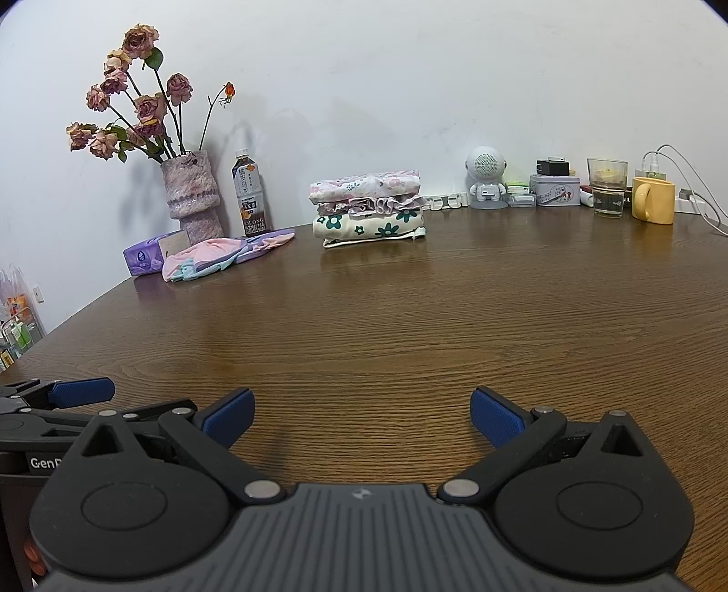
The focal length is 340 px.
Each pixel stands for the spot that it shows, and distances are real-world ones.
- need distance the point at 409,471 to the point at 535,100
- around 79.5 cm
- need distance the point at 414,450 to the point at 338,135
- around 72.6 cm
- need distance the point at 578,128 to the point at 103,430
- around 89.9 cm
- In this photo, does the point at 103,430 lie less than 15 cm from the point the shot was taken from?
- yes
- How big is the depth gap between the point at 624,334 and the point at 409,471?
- around 5.5 cm
